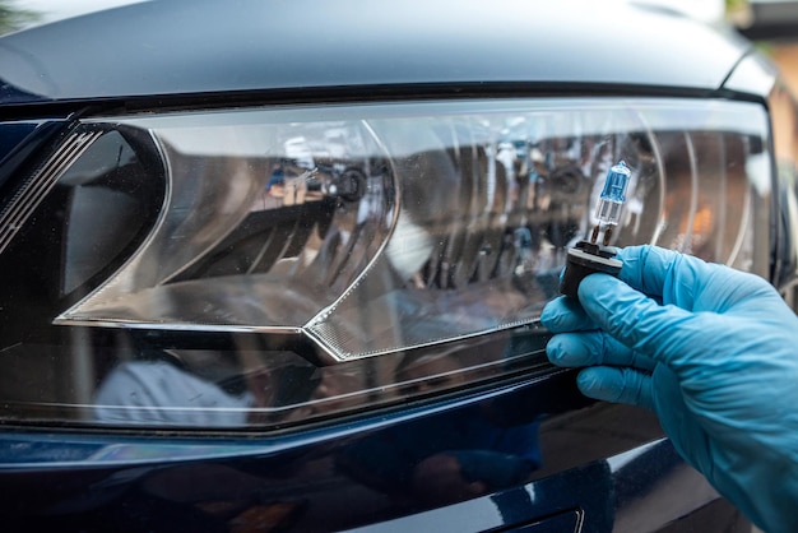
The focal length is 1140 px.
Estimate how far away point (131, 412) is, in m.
0.538
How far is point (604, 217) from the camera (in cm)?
58.3
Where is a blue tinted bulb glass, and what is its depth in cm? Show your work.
Location: (613, 194)
Opposite edges: (604, 223), (622, 161)
Size in pixels = √((622 − 604)² + (223 − 161)²) = 65 px
True size ≈ 3.3 cm
Distance from the camera = focal length × true size / size in pixels = 1140 × 3.3 / 65 = 57.9 cm
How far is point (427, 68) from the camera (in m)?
0.594
